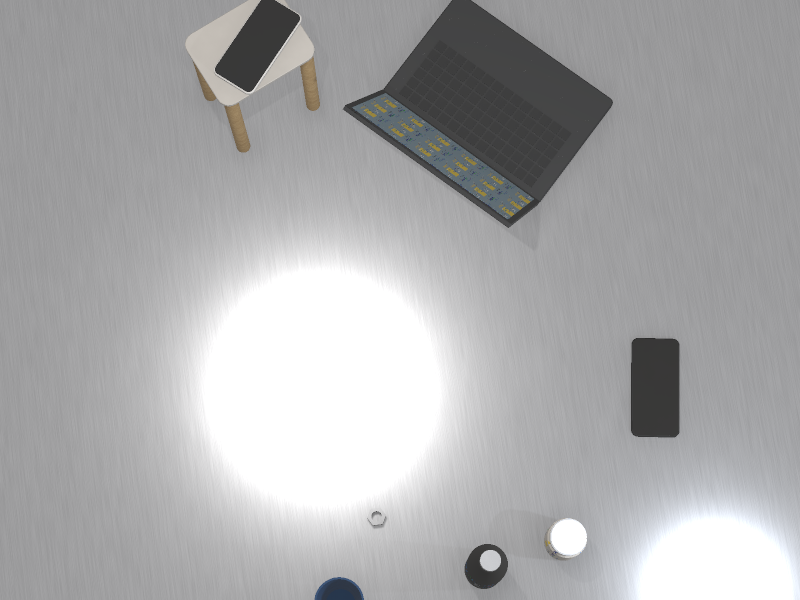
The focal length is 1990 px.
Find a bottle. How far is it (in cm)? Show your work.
Position in the image: (486, 566)
Edges: (468, 557), (504, 575)
Size in pixels = √((504 - 468)² + (575 - 557)²) = 40 px
Actual size ≈ 5.8 cm
Depth = focal length × actual size / size in pixels = 1990 × 5.8 / 40 = 288.6 cm
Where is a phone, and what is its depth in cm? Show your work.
Position in the image: (655, 387)
Edges: (655, 338), (655, 436)
Size in pixels = 436 - 338 = 98 px
Actual size ≈ 15.5 cm
Depth = focal length × actual size / size in pixels = 1990 × 15.5 / 98 = 314.7 cm
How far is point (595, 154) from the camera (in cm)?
320.7
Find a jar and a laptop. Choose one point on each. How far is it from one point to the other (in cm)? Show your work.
Jar: pixel (565, 539), depth ≈ 299.3 cm
Laptop: pixel (485, 111), depth ≈ 320.8 cm
Difference in the image plane ≈ 67.3 cm
Depth difference = 320.8 - 299.3 = 21.5 cm
Distance = √(difference in the image plane² + depth difference²) = √(67.3² + 21.5²) = 70.7 cm
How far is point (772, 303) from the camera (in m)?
3.16
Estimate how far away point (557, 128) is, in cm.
320.1
